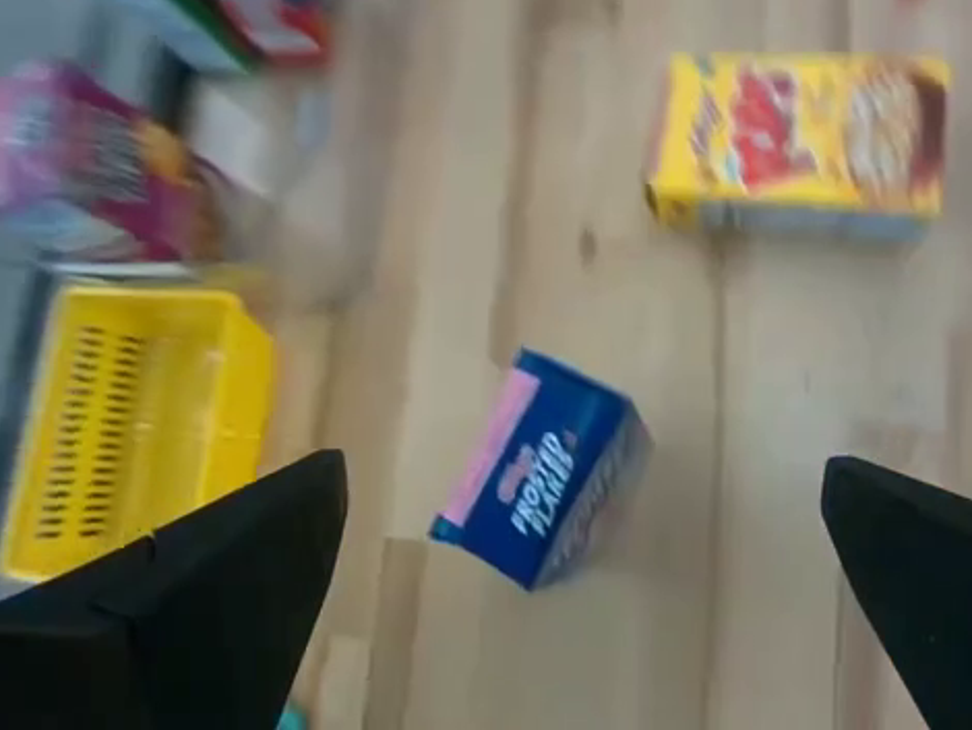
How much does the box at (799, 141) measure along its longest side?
4.7 inches
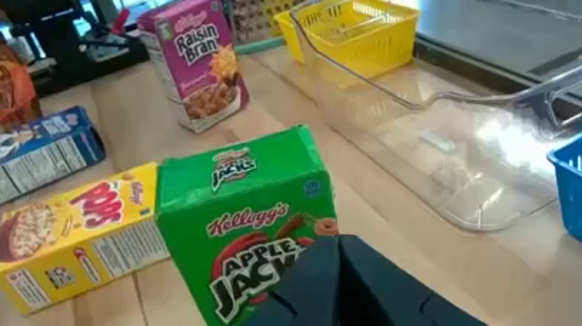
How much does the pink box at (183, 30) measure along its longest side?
4.9 inches
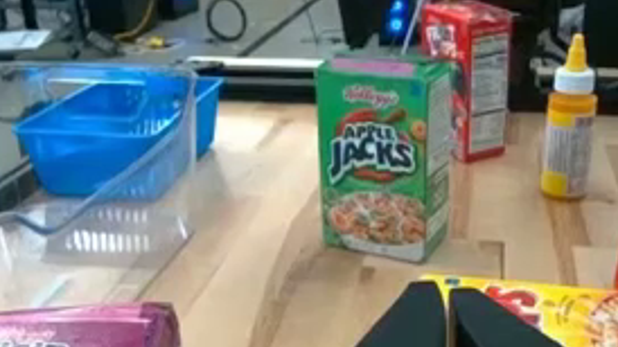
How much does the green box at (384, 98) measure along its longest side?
5.3 inches
